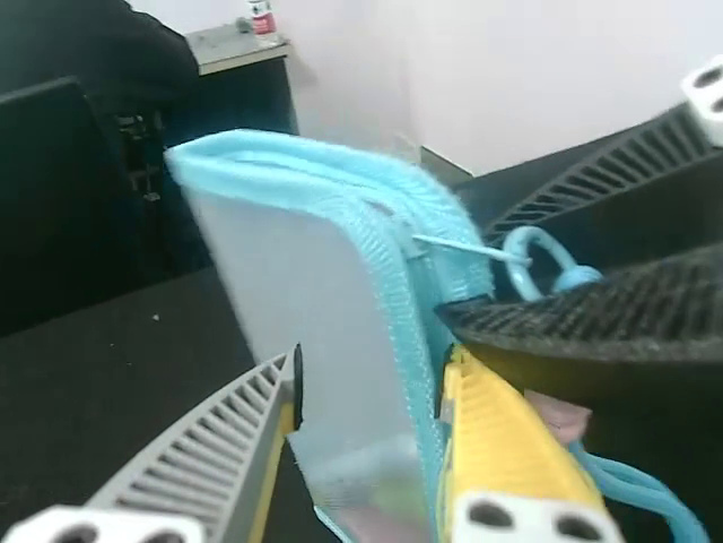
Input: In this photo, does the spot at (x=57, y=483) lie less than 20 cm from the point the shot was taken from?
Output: No.
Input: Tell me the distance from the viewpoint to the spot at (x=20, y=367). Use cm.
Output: The spot at (x=20, y=367) has a depth from the camera of 46.2 cm.
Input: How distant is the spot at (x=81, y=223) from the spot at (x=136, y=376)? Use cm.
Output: The spot at (x=136, y=376) and the spot at (x=81, y=223) are 31.9 cm apart.
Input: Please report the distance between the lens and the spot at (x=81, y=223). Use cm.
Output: From where the picture was taken, the spot at (x=81, y=223) is about 65.9 cm away.
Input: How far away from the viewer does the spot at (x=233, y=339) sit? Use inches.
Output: The depth of the spot at (x=233, y=339) is 17.5 in.
